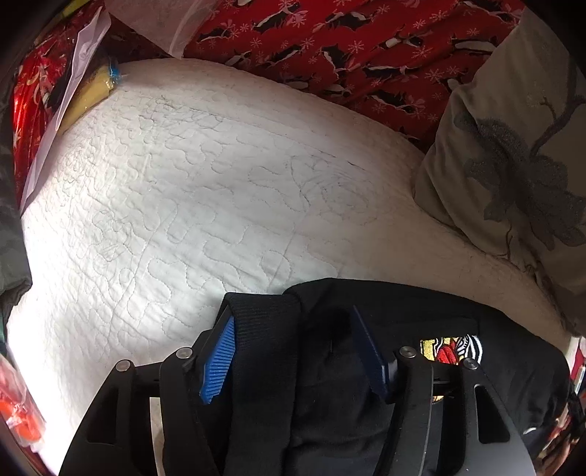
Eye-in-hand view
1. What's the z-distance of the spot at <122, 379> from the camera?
approx. 5.0 cm
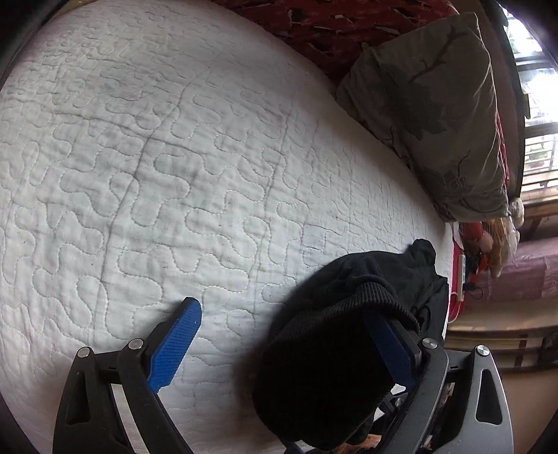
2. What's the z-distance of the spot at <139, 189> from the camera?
approx. 9.5 cm
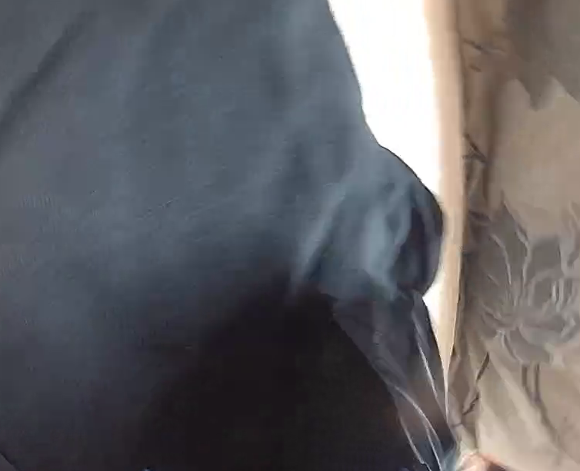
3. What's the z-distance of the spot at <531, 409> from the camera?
approx. 50.6 cm
